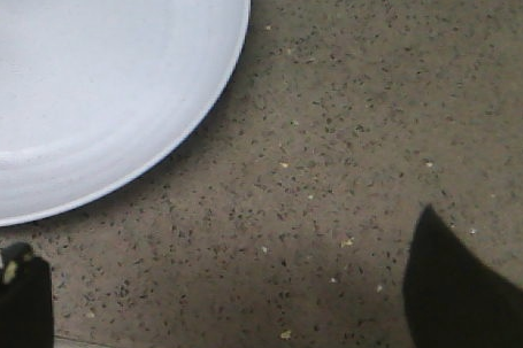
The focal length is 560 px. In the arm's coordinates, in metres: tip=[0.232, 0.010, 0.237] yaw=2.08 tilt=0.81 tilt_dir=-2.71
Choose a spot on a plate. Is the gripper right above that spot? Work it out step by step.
Plate: pixel (23, 35)
Going straight down, the gripper lands at: (205, 337)
Error right in the image ~ -0.086 m
Error up in the image ~ 0.136 m
Image right, in the arm's axes = (cos(yaw), sin(yaw)) = (cos(2.08), sin(2.08)) = (-0.487, 0.873)
Image up, in the arm's axes = (-sin(yaw), cos(yaw)) = (-0.873, -0.487)
Move = error right * image right + error up * image up = -0.086 * (-0.487, 0.873) + 0.136 * (-0.873, -0.487) = (-0.077, -0.141) m
Target = tip + move = (0.232, 0.010) + (-0.077, -0.141) = (0.155, -0.131) m
Length of the move = sqrt((-0.077)**2 + (-0.141)**2) = 0.161 m
Lined up (within 0.02 m)? 0.161 >= 0.02, so no
